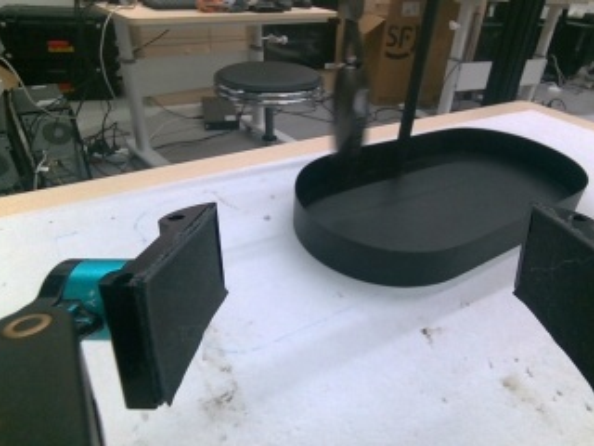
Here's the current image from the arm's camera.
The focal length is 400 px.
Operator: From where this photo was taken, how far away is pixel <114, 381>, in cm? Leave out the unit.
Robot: 20.1
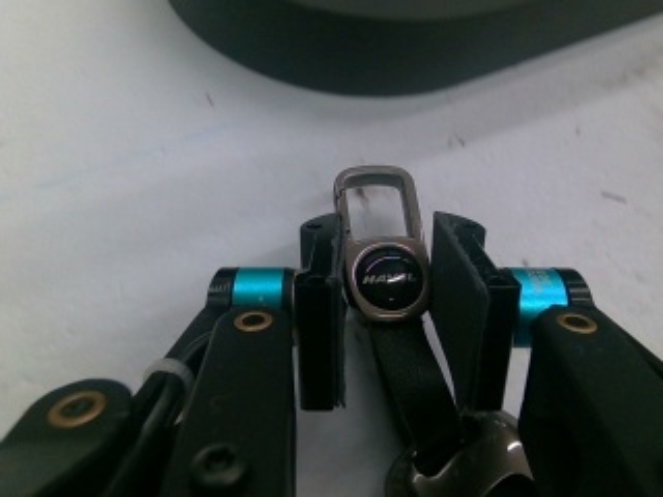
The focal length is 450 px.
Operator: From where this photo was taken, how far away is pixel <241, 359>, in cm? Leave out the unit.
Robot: 6.1
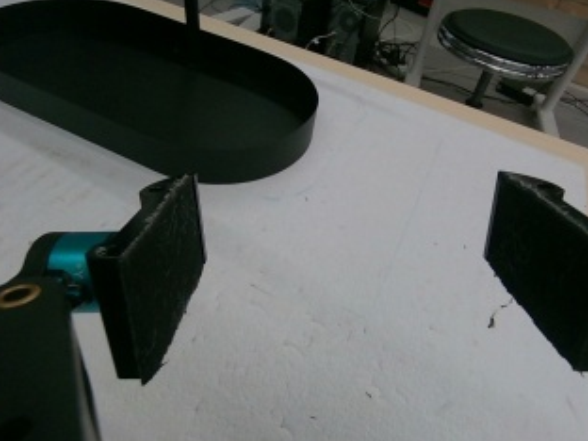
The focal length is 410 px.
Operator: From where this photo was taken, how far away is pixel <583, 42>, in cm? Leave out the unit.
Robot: 152.0
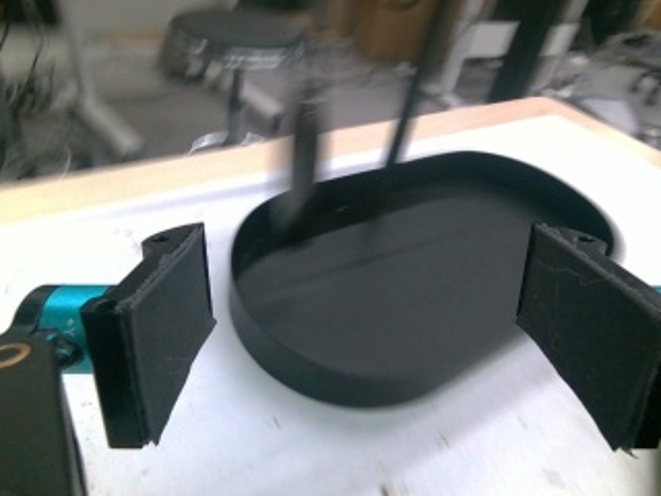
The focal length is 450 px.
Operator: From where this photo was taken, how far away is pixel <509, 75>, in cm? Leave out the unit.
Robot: 139.7
